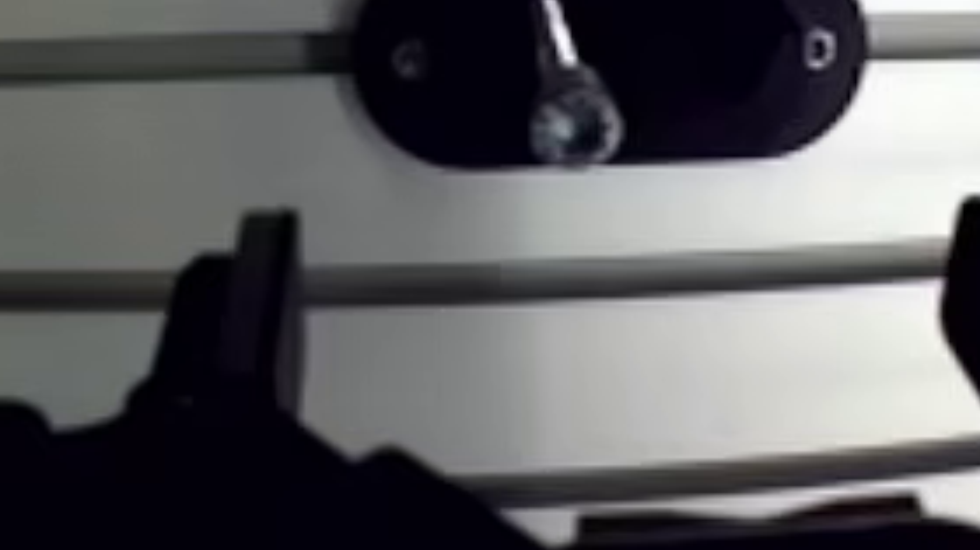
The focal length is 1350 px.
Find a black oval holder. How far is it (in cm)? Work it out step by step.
Position in the image: (722, 50)
Opposite edges: (345, 58), (866, 42)
Span in the image = sqrt((866 - 345)**2 + (58 - 42)**2) = 521 px
Real span ~ 10.6 cm
Distance from the camera = focal length * real span / span in the image = 1350 * 10.6 / 521 = 27.5 cm
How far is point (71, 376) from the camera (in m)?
0.286
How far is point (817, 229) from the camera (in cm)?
28.0
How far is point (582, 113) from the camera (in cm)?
22.3
